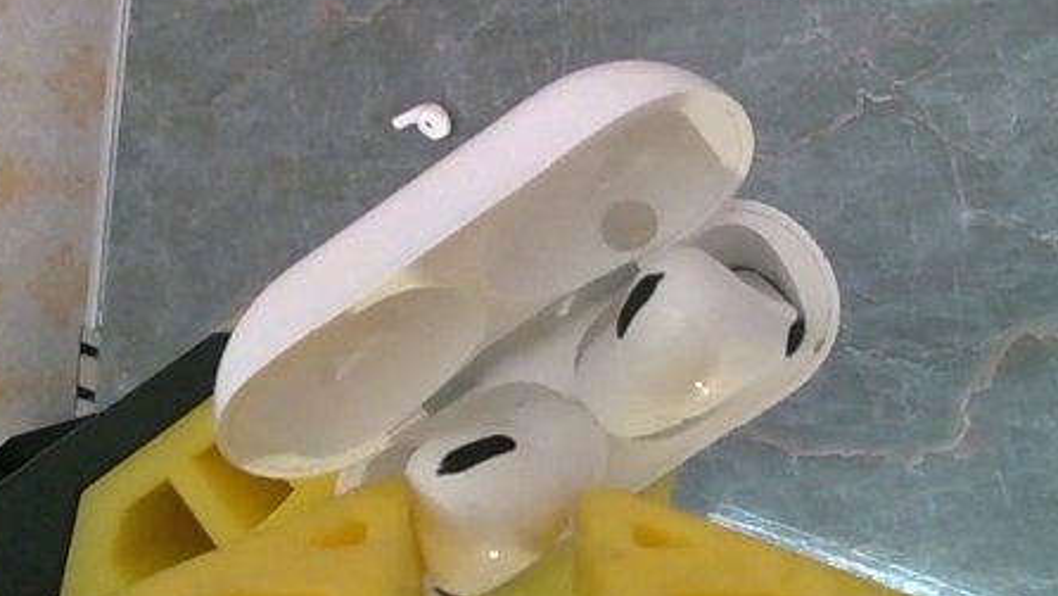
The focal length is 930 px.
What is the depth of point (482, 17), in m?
0.42
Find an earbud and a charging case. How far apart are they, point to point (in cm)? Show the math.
Earbud: pixel (693, 331), depth: about 8.6 cm
Charging case: pixel (456, 298), depth: about 8.9 cm
Offset across the image: about 2.2 cm
Depth offset = 8.9 - 8.6 = 0.3 cm
Straight-line distance = sqrt(offset across the image^2 + depth offset^2) = sqrt(2.2^2 + 0.3^2) = 2.2 cm
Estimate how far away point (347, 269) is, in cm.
8.5
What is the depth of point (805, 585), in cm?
7.0
